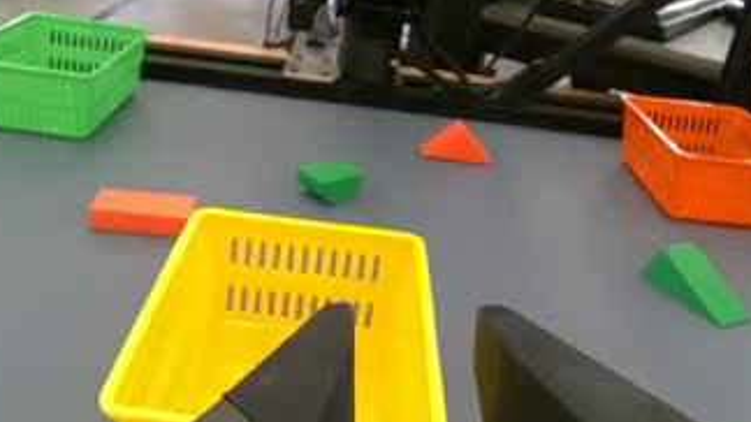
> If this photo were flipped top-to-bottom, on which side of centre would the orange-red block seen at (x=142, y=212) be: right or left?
left
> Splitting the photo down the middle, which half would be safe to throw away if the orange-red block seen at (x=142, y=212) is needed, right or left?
right
